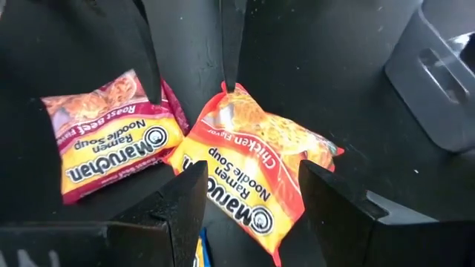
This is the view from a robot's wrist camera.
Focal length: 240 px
Please estimate the fingertips' distance from the red roast-beef packet at [111, 141]. In inches, please. Roughly is fine.
Answer: Looks like 7 inches.
Please estimate the fingertips' distance from the orange chicken packet at [255, 167]. In inches, please. Roughly is fine.
Answer: Looks like 4 inches.
